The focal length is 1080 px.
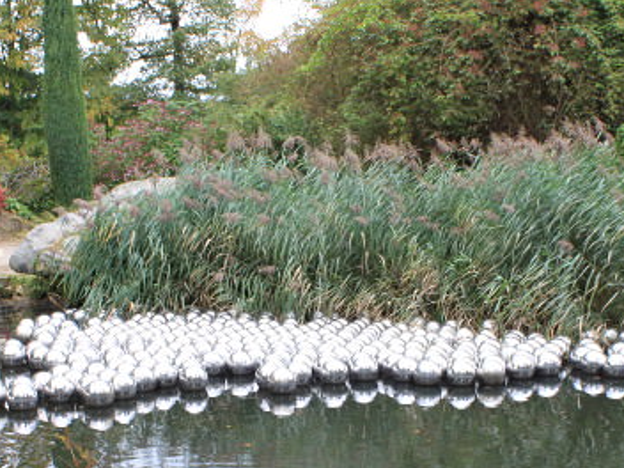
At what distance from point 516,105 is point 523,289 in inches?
195

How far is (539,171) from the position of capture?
863cm

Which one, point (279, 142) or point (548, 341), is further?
point (279, 142)

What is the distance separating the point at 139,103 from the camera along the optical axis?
79.9ft

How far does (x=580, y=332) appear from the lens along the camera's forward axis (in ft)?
25.3

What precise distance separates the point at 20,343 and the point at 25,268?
11.1 feet

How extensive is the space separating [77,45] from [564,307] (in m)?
12.3

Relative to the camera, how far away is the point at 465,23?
39.7ft

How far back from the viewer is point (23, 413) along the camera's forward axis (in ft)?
20.3

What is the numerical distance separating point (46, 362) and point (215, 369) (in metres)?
1.17

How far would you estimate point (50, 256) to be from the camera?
10301 millimetres

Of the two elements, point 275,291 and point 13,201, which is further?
point 13,201

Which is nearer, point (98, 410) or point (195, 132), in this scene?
point (98, 410)

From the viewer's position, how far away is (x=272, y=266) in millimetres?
8493

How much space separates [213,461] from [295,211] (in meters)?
4.02

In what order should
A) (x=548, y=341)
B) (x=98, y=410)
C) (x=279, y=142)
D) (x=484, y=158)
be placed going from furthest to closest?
(x=279, y=142) → (x=484, y=158) → (x=548, y=341) → (x=98, y=410)

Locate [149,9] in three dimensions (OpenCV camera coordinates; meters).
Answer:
(-4.24, -5.87, 29.46)

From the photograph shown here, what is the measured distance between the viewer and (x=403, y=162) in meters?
10.7

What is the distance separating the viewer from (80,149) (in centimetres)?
1759

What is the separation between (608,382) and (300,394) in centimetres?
204

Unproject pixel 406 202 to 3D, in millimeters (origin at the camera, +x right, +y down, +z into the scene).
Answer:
(781, -251, 8840)

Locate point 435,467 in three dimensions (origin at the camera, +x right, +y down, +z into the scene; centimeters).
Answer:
(59, 112, 506)

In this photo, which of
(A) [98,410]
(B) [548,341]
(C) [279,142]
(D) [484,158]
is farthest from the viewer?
(C) [279,142]
